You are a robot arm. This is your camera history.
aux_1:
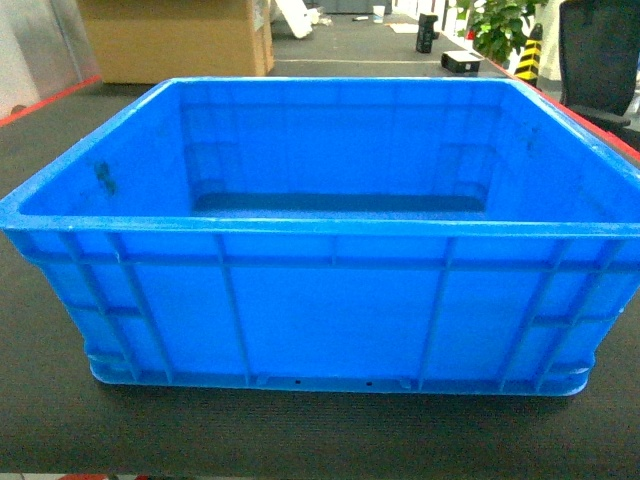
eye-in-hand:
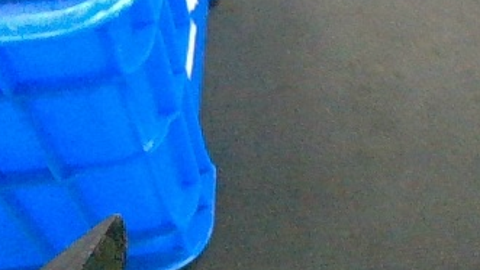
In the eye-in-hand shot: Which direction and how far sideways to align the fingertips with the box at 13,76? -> left 4.5 inches
